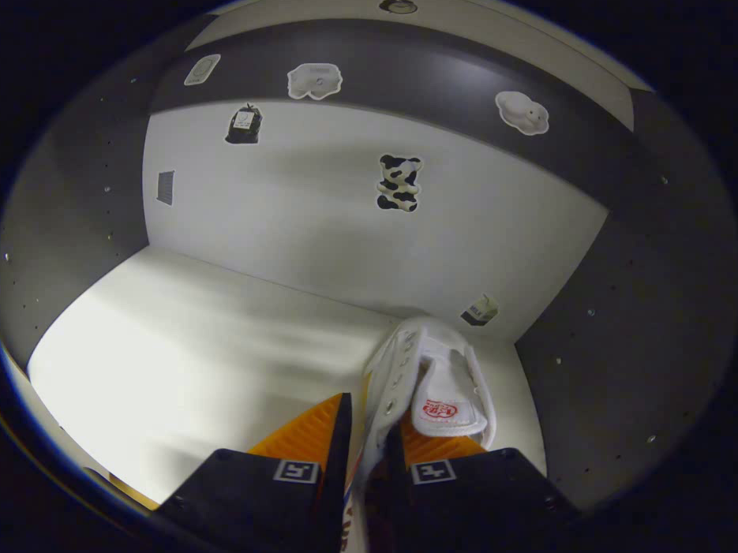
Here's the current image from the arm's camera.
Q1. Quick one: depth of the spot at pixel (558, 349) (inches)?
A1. 7.4 in

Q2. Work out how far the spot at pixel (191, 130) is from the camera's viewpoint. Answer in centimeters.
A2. 15.8 cm

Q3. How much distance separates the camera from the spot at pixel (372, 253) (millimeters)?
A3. 221 mm

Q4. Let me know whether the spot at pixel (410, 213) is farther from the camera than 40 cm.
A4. nope

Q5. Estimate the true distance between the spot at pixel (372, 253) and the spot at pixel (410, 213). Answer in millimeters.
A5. 52 mm

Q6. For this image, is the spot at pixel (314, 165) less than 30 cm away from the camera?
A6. yep

